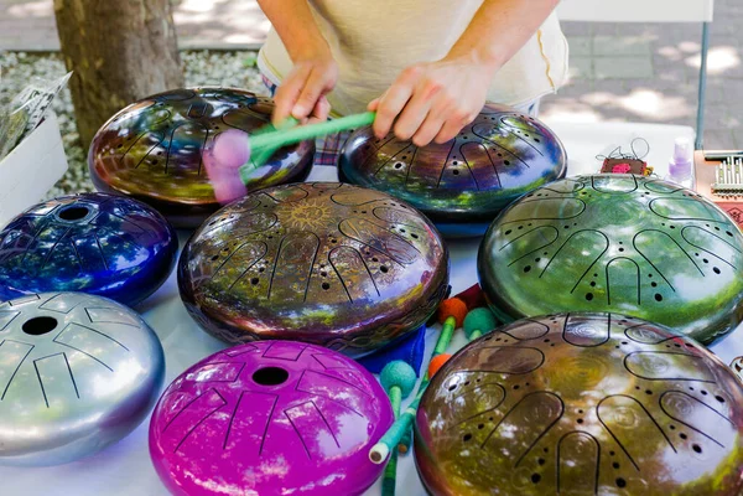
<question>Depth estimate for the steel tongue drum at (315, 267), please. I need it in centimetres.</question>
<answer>roughly 160.1 cm</answer>
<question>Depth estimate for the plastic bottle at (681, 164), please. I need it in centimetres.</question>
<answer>roughly 199.4 cm</answer>
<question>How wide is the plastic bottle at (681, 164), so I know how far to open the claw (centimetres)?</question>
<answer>roughly 3.3 cm</answer>
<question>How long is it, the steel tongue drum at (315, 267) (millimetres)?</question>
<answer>roughly 308 mm</answer>
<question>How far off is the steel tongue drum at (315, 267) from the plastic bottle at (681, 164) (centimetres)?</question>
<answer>roughly 65.3 cm</answer>
